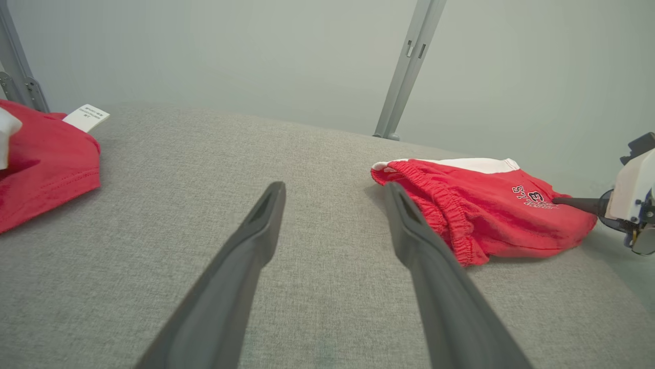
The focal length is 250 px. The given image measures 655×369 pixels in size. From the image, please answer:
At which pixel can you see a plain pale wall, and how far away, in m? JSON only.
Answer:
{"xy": [231, 50], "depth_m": 0.625}

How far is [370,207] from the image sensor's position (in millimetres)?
266

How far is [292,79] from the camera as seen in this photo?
66.8cm

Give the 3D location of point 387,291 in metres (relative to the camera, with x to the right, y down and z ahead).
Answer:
(0.048, 0.091, 0.195)

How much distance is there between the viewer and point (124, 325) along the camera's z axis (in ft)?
0.480

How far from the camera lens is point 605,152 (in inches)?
32.26

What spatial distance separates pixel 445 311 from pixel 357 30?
0.672 m

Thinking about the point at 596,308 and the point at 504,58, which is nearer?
the point at 596,308

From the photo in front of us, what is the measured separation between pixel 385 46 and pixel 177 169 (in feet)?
1.891

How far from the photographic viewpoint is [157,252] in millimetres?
185

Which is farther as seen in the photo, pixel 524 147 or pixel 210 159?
pixel 524 147

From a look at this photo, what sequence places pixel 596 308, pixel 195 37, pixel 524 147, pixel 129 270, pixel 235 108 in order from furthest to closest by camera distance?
pixel 524 147
pixel 235 108
pixel 195 37
pixel 596 308
pixel 129 270

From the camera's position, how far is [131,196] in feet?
0.728

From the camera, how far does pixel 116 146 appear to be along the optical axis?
10.93 inches

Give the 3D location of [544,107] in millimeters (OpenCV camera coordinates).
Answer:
(657, -205, 732)

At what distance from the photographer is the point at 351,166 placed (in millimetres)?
325

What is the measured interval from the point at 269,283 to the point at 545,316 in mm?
233

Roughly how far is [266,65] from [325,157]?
43.8cm

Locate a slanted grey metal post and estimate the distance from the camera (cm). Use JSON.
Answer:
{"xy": [409, 66], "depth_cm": 66.6}
